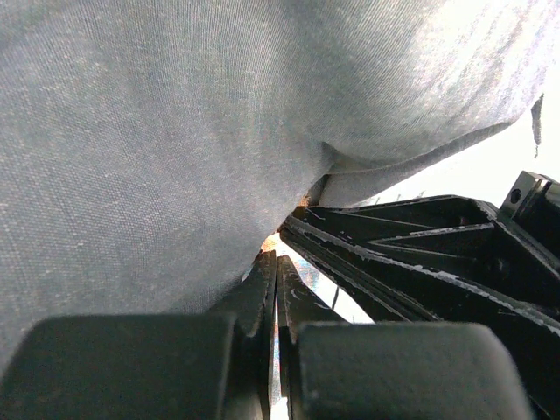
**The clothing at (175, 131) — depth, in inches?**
Roughly 3.6 inches from the viewpoint.

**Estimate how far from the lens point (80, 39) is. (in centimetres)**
It's about 6.7 centimetres away.

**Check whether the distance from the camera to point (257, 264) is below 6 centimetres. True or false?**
false

